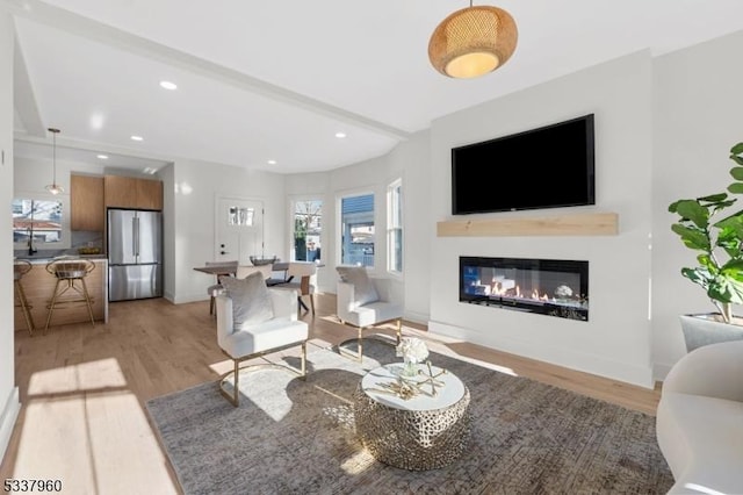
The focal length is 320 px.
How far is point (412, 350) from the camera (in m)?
1.861
